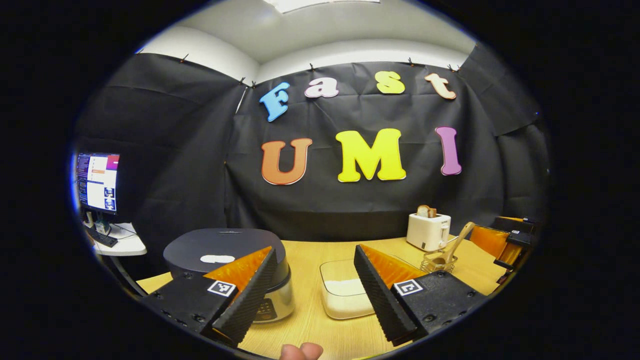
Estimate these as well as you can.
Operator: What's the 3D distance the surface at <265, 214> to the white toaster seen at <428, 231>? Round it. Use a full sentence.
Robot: The white toaster seen at <428, 231> lies at a distance from the surface at <265, 214> of about 79cm.
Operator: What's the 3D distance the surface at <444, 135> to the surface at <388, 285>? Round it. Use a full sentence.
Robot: The surface at <388, 285> lies at a distance from the surface at <444, 135> of about 81cm.
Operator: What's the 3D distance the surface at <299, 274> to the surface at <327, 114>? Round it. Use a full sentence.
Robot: The surface at <327, 114> lies at a distance from the surface at <299, 274> of about 85cm.
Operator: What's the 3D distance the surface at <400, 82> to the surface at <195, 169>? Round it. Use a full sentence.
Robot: The surface at <195, 169> lies at a distance from the surface at <400, 82> of about 134cm.
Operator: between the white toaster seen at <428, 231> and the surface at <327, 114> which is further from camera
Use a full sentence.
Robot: Between the white toaster seen at <428, 231> and the surface at <327, 114>, the greater distance from the camera belongs to the surface at <327, 114>.
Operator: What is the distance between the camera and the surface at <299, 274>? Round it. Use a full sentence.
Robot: The range from the camera to the surface at <299, 274> is 42cm.
